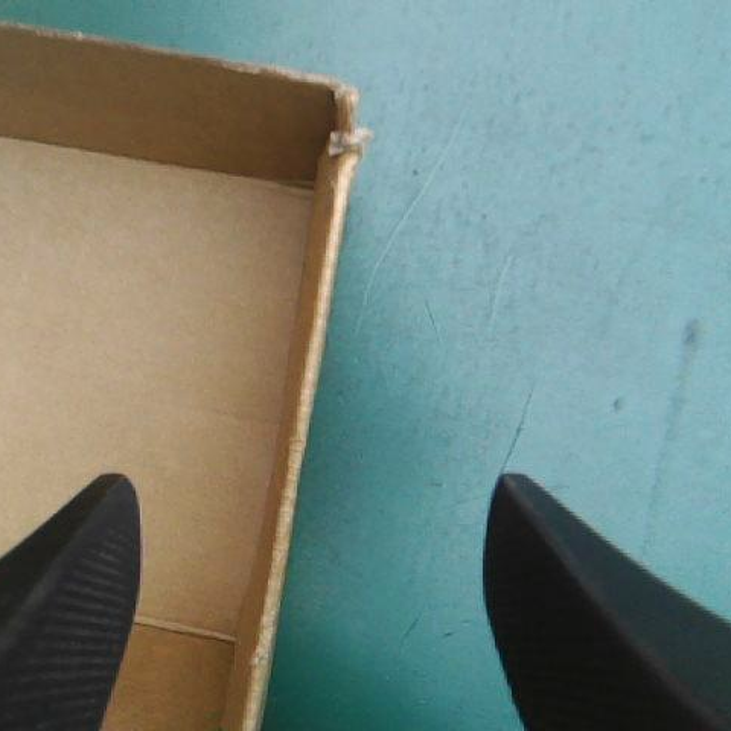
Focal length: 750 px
move needed by the fingertips to reach the brown cardboard box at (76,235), gripper frame
Round it. 9 cm to the left, 1 cm up, 18 cm forward
